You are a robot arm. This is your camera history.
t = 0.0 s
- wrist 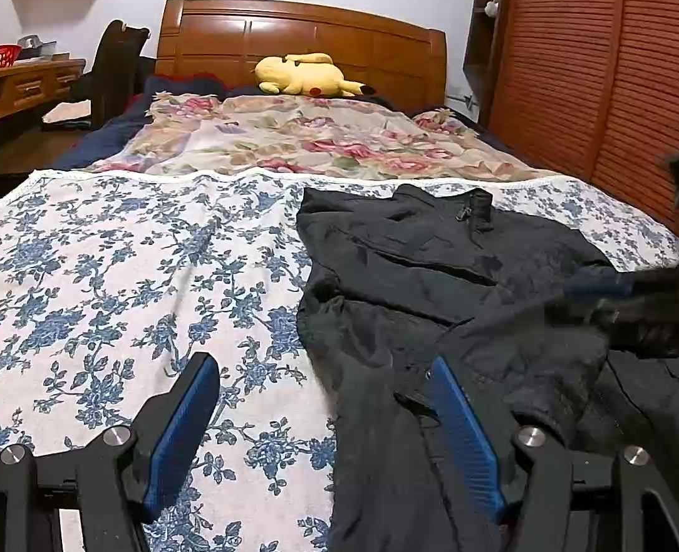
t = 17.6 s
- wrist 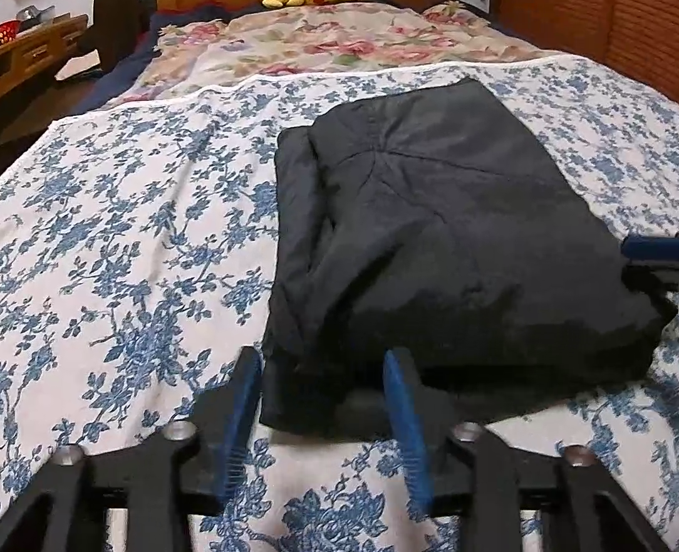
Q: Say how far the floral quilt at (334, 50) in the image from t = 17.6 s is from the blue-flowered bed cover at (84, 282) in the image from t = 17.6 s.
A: 839 millimetres or so.
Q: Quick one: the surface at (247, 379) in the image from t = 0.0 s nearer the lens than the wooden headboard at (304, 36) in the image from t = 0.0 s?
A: Yes.
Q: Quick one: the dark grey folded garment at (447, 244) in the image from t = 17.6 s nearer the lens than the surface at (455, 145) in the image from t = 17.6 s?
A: Yes.
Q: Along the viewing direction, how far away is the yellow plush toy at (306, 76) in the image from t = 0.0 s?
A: 1439 millimetres, roughly.
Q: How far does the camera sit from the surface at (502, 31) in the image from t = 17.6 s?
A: Roughly 1151 millimetres from the viewpoint.
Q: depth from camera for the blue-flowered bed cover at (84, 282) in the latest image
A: 270 millimetres.
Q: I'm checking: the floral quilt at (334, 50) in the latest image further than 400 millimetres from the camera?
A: Yes.
